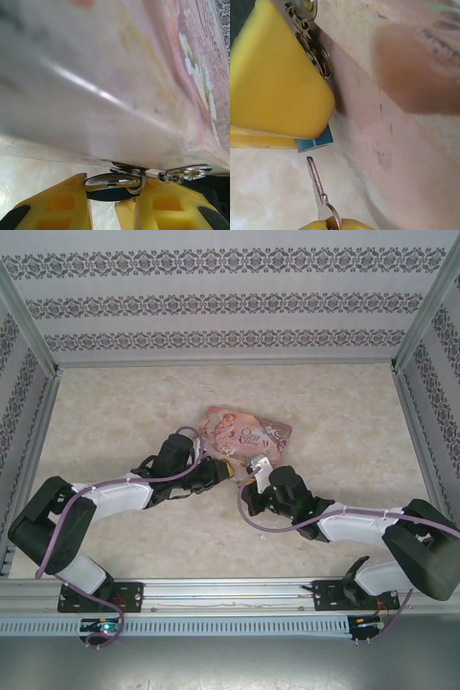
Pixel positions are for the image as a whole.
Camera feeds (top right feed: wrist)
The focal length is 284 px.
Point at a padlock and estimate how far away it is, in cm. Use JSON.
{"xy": [316, 143], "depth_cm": 10.0}
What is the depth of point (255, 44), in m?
0.071
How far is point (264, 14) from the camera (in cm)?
7.2
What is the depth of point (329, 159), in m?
0.192
